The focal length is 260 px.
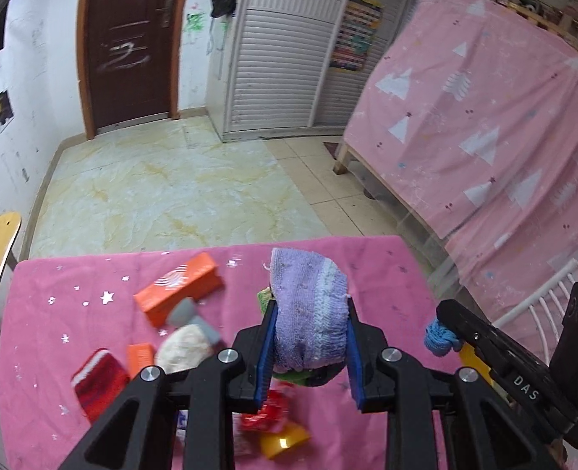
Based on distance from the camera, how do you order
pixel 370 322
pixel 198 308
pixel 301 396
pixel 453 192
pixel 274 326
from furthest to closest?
1. pixel 453 192
2. pixel 370 322
3. pixel 198 308
4. pixel 301 396
5. pixel 274 326

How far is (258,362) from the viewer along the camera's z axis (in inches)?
3.05

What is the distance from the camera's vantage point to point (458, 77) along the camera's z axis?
0.92 metres

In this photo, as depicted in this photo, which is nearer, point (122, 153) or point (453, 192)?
point (453, 192)

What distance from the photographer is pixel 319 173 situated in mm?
1796

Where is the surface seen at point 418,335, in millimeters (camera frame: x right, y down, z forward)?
(154, 120, 265)

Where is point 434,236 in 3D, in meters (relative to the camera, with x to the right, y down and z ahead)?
(0.762, 0.004, 1.202)

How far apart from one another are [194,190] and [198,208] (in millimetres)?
160

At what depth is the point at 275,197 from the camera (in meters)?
1.54

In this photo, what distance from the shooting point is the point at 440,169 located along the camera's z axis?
44.56 inches

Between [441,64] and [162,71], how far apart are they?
2.06 metres

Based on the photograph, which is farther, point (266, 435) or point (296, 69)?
point (296, 69)

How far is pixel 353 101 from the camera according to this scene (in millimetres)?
2108

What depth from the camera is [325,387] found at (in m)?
0.21

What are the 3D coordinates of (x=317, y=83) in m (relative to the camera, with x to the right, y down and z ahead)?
(0.203, -1.201, 1.782)

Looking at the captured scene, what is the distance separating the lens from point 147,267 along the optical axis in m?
0.26

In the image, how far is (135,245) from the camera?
3.749 ft

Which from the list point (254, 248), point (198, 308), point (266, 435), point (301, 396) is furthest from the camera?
point (254, 248)

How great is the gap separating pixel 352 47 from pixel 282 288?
224.6 centimetres

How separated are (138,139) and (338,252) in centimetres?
208.8

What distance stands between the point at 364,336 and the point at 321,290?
2.8 centimetres

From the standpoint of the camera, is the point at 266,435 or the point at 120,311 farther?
the point at 120,311

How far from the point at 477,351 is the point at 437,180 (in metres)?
1.27
